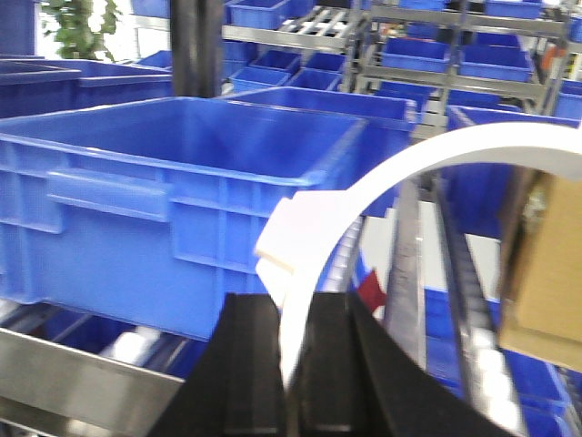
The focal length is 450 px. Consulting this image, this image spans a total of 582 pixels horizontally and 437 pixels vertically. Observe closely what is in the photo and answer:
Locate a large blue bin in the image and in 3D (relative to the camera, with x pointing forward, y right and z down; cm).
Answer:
(182, 183), at (36.3, -8.6, -1.3)

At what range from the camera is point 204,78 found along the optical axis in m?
1.021

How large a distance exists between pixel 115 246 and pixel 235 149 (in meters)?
0.391

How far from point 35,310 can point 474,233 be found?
647 millimetres

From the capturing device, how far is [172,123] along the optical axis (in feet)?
2.406

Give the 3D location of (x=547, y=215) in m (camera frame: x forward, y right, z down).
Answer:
(0.409, 0.234, 0.014)

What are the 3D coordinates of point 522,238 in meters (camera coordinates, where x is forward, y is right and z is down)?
(0.448, 0.231, 0.039)

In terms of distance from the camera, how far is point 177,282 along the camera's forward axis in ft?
1.319

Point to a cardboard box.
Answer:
[542, 265]

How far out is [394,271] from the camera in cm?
55.0

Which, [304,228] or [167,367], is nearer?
[304,228]

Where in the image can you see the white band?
[408,167]

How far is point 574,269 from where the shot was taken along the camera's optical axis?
1.360 feet

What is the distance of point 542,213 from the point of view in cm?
41.4

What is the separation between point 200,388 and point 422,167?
0.073 metres

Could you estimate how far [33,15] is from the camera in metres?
1.236

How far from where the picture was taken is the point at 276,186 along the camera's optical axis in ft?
1.127

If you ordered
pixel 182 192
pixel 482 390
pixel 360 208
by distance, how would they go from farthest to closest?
pixel 482 390, pixel 182 192, pixel 360 208

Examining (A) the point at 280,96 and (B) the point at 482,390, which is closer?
(B) the point at 482,390

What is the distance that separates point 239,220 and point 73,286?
0.192 m
